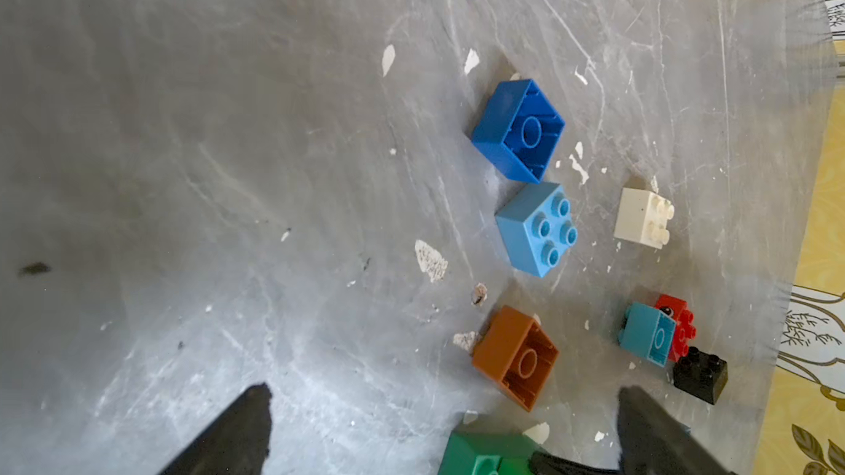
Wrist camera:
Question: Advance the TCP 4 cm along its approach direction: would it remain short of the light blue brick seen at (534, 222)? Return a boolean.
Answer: true

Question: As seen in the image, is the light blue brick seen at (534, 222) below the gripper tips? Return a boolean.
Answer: false

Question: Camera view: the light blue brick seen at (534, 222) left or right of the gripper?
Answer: right

